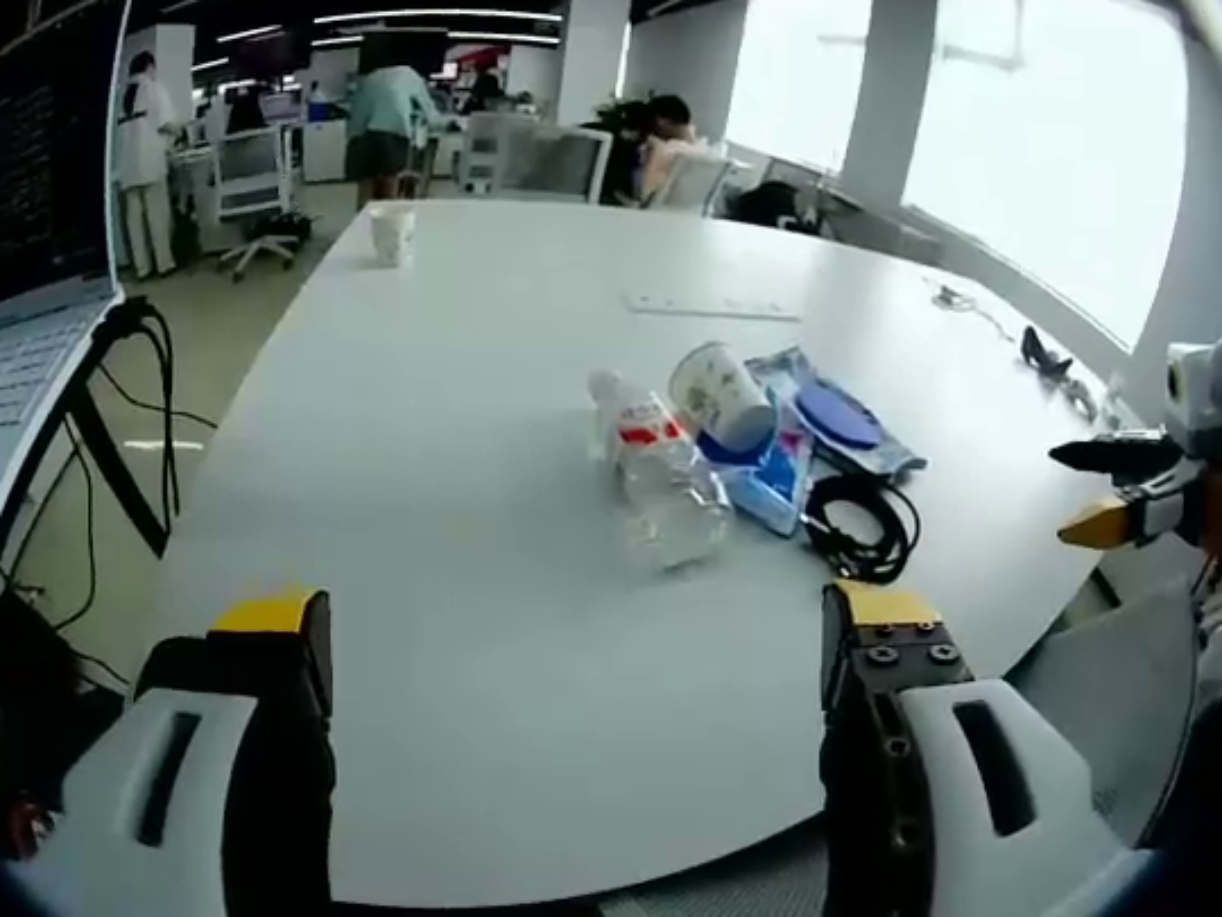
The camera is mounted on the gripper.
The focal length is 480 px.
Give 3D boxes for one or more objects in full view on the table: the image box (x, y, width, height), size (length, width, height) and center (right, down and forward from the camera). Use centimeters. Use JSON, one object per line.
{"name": "clear plastic bottle", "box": [588, 369, 145, 199], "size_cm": [16.5, 5.1, 5.5], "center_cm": [2.1, -0.2, 35.2]}

